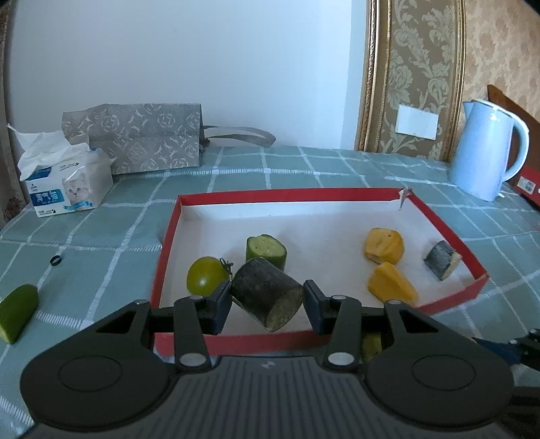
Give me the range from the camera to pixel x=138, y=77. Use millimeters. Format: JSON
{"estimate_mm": 573}
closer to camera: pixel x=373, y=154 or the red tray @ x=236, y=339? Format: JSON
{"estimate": "red tray @ x=236, y=339"}
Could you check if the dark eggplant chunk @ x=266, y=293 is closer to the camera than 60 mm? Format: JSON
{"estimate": false}
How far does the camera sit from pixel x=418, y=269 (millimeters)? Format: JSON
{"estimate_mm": 241}
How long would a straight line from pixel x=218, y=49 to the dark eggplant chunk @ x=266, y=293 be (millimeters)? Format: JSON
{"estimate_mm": 699}
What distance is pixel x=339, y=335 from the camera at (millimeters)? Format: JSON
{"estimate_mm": 72}
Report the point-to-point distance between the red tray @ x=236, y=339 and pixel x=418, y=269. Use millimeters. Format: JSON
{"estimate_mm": 210}
